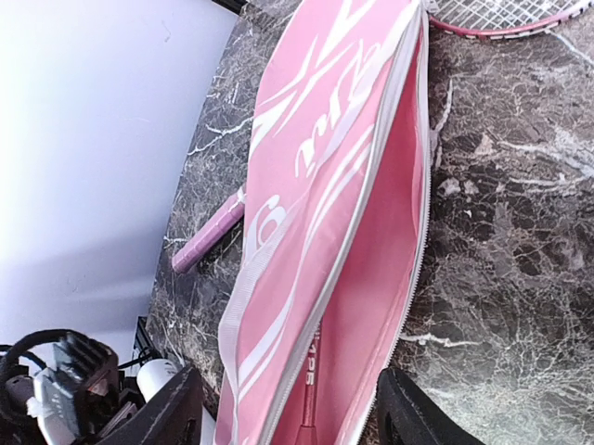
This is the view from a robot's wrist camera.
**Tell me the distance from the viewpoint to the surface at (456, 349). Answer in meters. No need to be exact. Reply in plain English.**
The estimated depth of the surface at (456, 349) from the camera is 0.16 m.

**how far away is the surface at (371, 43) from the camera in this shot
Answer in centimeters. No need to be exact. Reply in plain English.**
Seen from the camera, the surface at (371, 43) lies at a depth of 21 cm.

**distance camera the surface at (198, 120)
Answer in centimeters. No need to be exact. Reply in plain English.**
The distance from the camera to the surface at (198, 120) is 62 cm.

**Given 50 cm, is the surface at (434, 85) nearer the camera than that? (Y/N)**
Y

